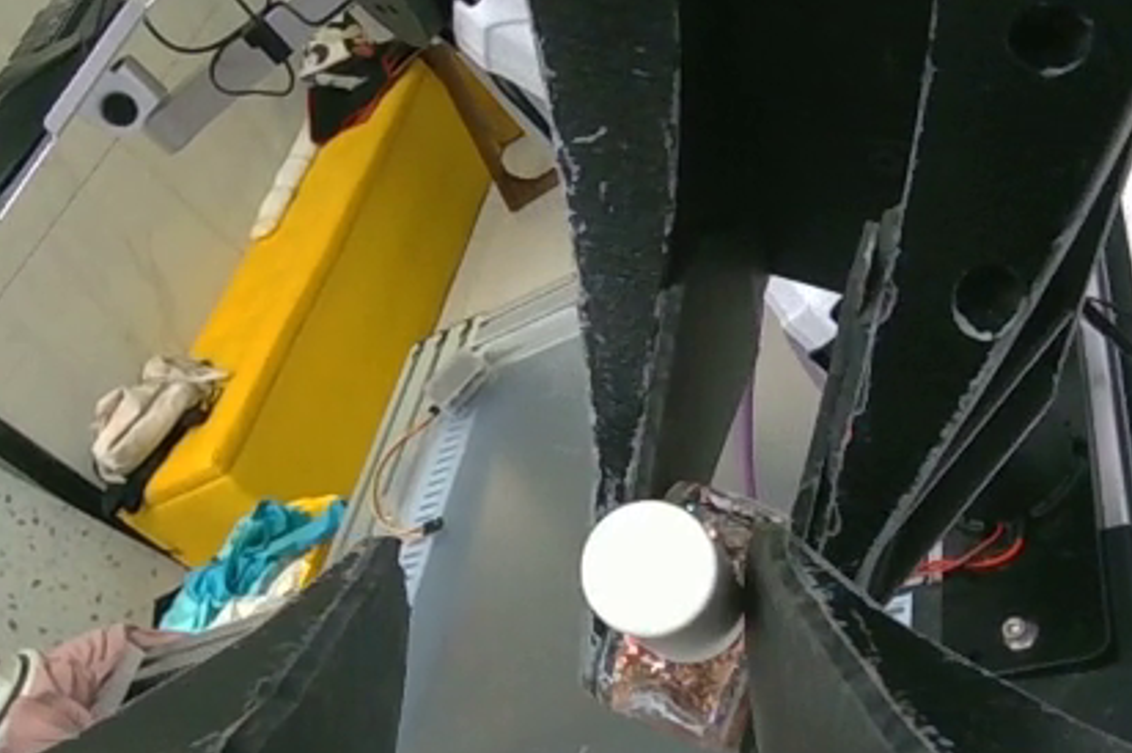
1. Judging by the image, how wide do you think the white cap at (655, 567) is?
about 0.015m
